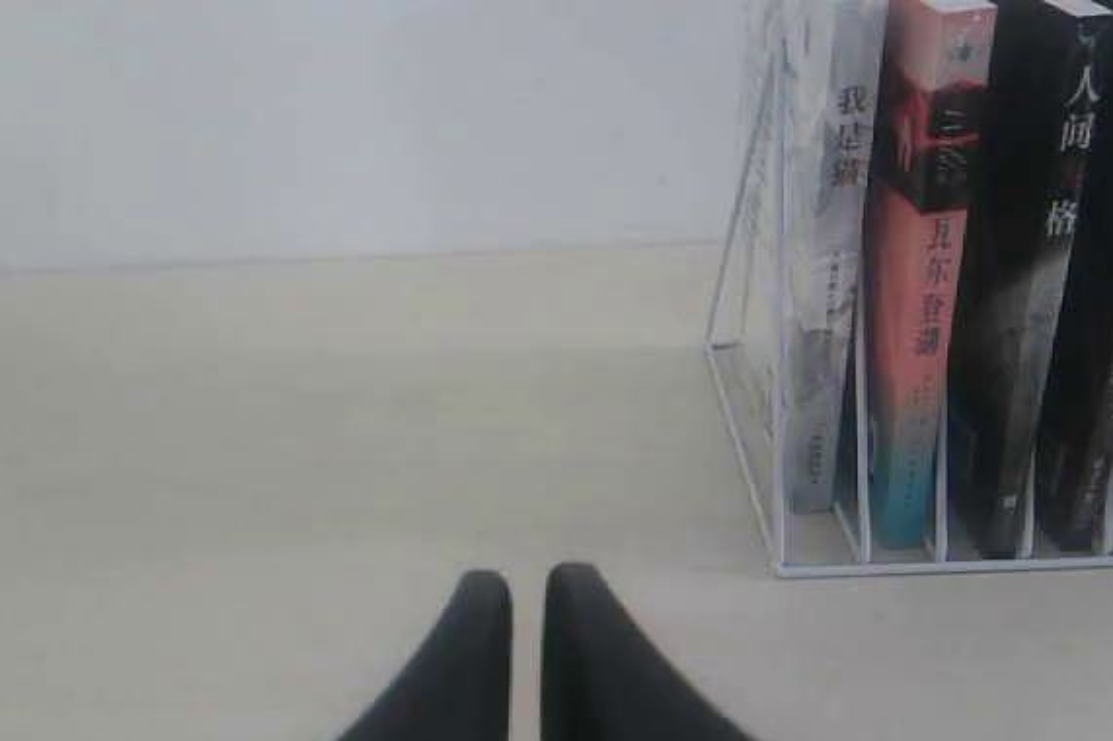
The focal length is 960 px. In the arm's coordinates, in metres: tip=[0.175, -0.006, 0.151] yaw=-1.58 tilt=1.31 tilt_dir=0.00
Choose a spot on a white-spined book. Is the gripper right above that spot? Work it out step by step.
White-spined book: pixel (827, 254)
Going straight down, the gripper lands: below the picture
Error right in the picture ≈ 0.108 m
Error up in the picture ≈ 0.247 m
Picture right, in the arm's axes = (cos(yaw), sin(yaw)) = (cos(-1.58), sin(-1.58)) = (-0.009, -1.000)
Picture up, in the arm's axes = (-sin(yaw), cos(yaw)) = (1.000, -0.009)
Move = error right × picture right + error up × picture up = 0.108 × (-0.009, -1.000) + 0.247 × (1.000, -0.009) = (0.246, -0.110) m
New position = tip + move = (0.175, -0.006) + (0.246, -0.110) = (0.421, -0.116) m
Length of the move = √(0.246² + (-0.110)²) = 0.269 m
Lined up (within 0.02 m)? 0.269 ≥ 0.02, so no
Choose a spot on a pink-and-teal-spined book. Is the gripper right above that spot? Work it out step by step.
Pink-and-teal-spined book: pixel (924, 273)
Going straight down, the gripper lands: below the picture
Error right in the picture ≈ 0.134 m
Error up in the picture ≈ 0.222 m
Picture right, in the arm's axes = (cos(yaw), sin(yaw)) = (cos(-1.58), sin(-1.58)) = (-0.009, -1.000)
Picture up, in the arm's axes = (-sin(yaw), cos(yaw)) = (1.000, -0.009)
Move = error right × picture right + error up × picture up = 0.134 × (-0.009, -1.000) + 0.222 × (1.000, -0.009) = (0.221, -0.136) m
New position = tip + move = (0.175, -0.006) + (0.221, -0.136) = (0.396, -0.142) m
Length of the move = √(0.221² + (-0.136)²) = 0.259 m
Lined up (within 0.02 m)? 0.259 ≥ 0.02, so no
